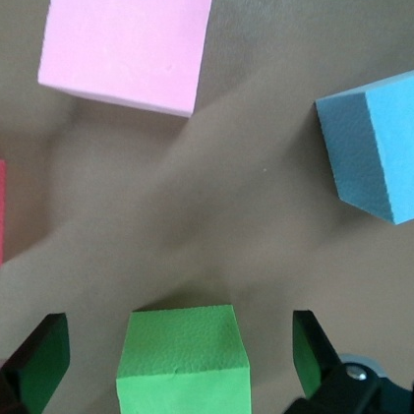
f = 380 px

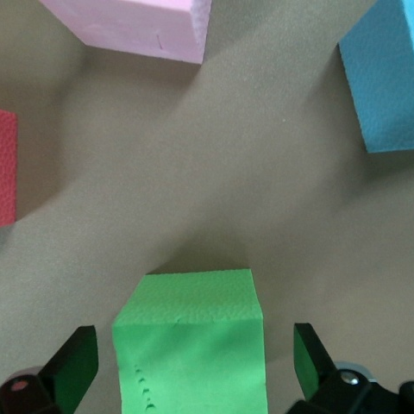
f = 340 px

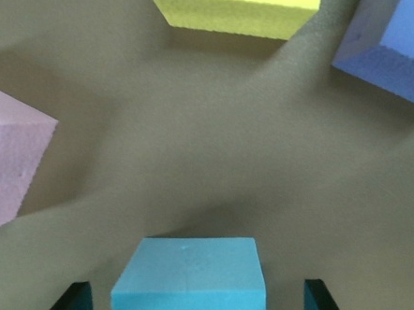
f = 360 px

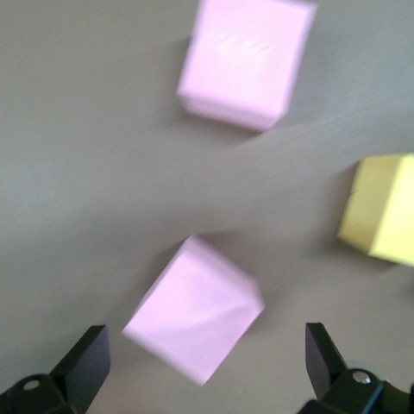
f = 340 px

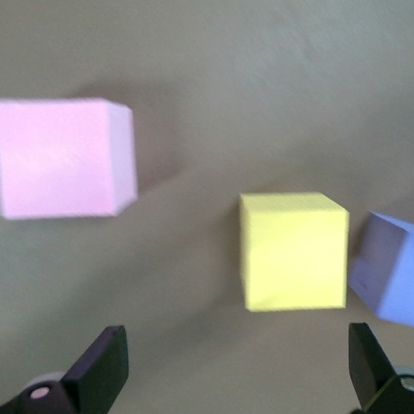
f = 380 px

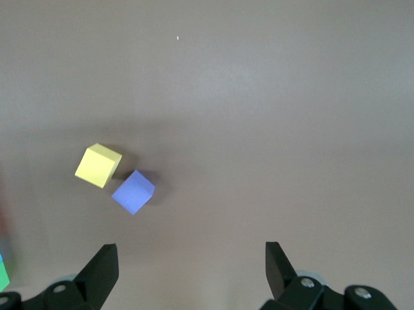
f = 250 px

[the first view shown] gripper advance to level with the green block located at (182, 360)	0.3 in
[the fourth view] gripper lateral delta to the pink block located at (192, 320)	left: 0.4 in
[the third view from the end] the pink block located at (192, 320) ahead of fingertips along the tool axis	1.5 in
